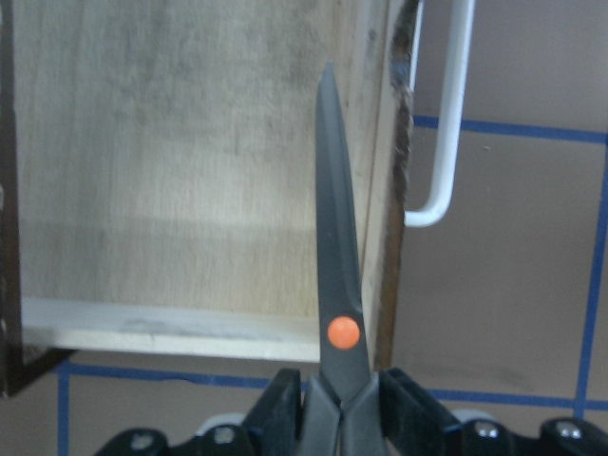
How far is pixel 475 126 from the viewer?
1.272ft

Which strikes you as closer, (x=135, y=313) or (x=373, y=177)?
(x=373, y=177)

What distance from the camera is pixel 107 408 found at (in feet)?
1.33

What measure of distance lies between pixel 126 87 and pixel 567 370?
434mm

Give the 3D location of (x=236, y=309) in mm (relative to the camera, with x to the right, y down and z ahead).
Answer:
(-43, 49, 273)

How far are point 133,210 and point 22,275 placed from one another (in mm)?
76

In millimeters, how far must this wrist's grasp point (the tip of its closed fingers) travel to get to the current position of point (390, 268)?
73

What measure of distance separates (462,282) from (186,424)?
0.28 meters

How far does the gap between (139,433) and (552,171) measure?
40.0cm

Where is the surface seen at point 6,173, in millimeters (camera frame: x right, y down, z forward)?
(-123, -23, 180)

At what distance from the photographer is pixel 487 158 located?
0.39m

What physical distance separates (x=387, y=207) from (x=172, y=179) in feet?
0.42

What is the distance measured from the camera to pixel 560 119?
38.7 centimetres

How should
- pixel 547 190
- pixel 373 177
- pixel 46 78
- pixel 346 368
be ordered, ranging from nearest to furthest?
pixel 346 368
pixel 373 177
pixel 46 78
pixel 547 190

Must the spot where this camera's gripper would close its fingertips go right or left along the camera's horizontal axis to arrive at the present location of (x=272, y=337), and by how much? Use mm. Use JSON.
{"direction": "left", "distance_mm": 30}

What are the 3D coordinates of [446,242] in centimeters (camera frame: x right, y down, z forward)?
(12.6, 1.2, 39.6)

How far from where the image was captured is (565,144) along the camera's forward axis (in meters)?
0.39

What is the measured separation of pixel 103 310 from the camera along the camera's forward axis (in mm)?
252

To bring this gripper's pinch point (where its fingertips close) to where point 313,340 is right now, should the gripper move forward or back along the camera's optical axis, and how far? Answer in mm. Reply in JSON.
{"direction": "forward", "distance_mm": 78}

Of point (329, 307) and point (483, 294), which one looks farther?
point (483, 294)

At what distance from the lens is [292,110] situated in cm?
26.7

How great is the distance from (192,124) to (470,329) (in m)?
0.30

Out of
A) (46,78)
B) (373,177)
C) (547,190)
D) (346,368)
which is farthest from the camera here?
(547,190)

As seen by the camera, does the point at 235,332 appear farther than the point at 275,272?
No

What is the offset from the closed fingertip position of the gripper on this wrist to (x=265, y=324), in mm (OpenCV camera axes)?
(-35, -3, 96)

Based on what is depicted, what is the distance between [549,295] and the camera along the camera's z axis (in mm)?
401

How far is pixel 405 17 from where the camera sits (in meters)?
0.21
